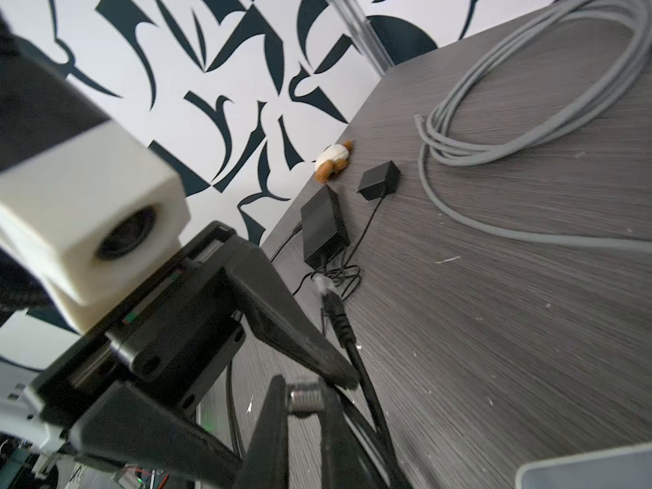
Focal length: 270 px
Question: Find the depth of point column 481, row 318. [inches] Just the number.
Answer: 8.3

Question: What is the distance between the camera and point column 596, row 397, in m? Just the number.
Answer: 0.149

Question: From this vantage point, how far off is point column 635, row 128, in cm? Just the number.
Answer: 20.8

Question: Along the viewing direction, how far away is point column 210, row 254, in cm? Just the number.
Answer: 13.9

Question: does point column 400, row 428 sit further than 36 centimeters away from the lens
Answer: no

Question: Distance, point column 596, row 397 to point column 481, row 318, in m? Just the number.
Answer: 0.070

